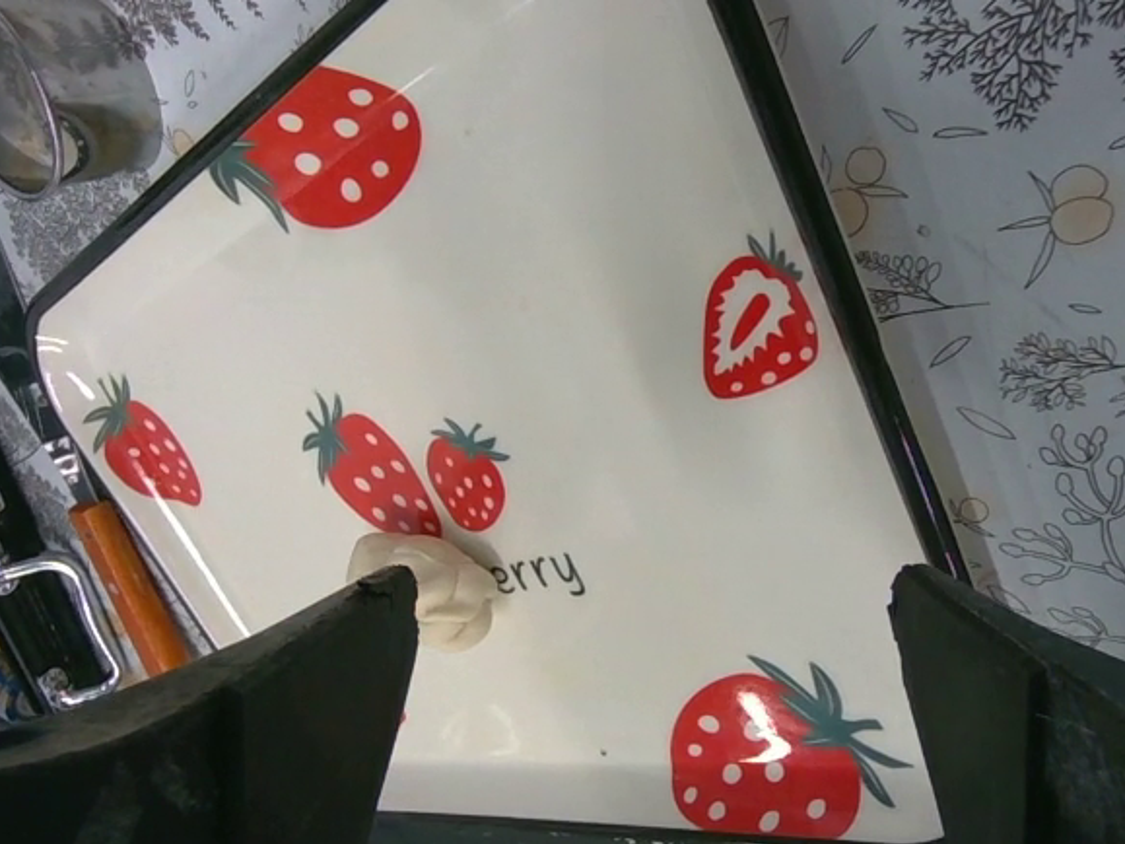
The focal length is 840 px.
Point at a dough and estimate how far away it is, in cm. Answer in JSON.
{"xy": [453, 582], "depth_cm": 27.5}
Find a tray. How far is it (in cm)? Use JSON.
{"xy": [482, 261], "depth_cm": 23.1}
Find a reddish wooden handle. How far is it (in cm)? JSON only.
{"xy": [144, 617], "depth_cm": 42.7}
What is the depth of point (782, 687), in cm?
25.2
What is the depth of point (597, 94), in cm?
19.2
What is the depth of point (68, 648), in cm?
50.2
